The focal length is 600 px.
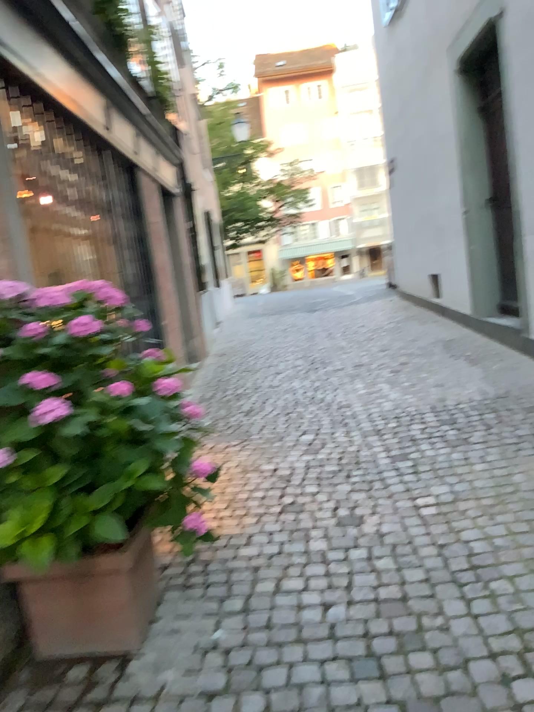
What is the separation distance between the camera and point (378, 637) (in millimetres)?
2033

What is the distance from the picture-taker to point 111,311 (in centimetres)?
238

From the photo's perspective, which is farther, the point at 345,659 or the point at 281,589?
the point at 281,589

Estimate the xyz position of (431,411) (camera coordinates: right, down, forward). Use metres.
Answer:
(1.20, 0.46, 4.32)

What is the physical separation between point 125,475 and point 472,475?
1965mm

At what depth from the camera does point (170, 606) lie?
7.72 feet

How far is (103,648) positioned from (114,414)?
2.65 ft

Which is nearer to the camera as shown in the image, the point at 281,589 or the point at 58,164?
the point at 281,589

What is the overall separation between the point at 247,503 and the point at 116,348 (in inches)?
54.1

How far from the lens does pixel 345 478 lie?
341 centimetres

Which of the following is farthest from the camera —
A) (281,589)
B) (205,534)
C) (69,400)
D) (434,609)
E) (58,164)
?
(58,164)

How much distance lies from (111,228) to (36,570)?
10.6 ft

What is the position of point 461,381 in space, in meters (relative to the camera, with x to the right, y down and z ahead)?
(1.62, 0.27, 4.92)

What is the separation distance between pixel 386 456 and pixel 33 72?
288cm

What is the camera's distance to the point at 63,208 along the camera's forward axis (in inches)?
133

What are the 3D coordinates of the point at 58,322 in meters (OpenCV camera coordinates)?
(-0.68, -0.08, 1.97)

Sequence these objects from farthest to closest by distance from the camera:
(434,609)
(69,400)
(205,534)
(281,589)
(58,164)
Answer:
(58,164), (205,534), (281,589), (434,609), (69,400)

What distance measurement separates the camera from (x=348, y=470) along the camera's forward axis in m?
3.52

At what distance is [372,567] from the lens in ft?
8.09

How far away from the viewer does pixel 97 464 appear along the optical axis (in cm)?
195

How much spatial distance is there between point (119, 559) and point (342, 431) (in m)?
2.42

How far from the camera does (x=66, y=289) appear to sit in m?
2.24

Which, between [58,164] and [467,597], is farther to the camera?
[58,164]
